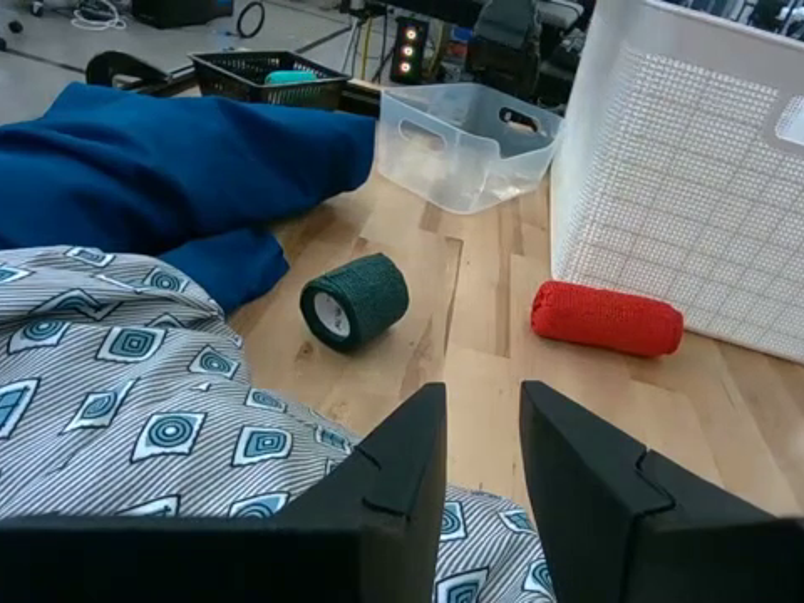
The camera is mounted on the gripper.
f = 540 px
- fingers to the pale grey-blue patterned garment @ 84,407 how far
Reply in plain English.
- Distance is 0.128 m.
